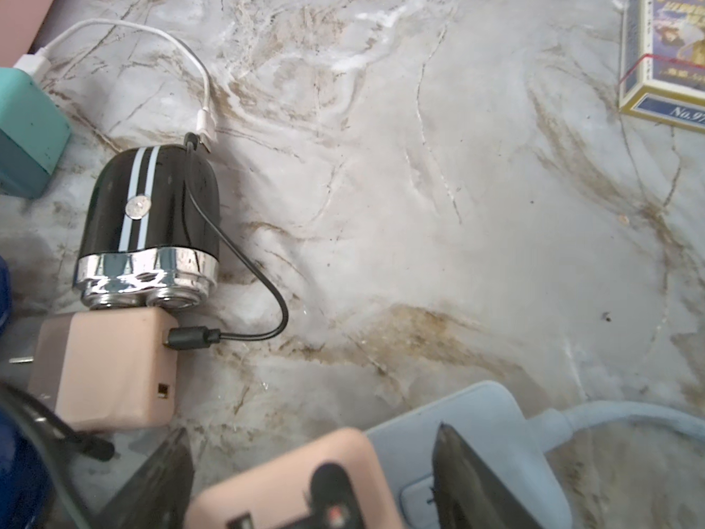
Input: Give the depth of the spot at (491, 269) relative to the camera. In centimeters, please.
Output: 17.1 centimeters.
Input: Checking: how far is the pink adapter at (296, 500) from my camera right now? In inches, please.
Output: 3.1 inches.
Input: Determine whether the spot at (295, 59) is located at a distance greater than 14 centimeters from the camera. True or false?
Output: True.
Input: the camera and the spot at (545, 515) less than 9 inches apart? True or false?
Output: True.
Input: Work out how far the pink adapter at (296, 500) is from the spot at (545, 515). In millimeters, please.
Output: 72 millimeters.
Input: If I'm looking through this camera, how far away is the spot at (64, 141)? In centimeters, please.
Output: 17.5 centimeters.
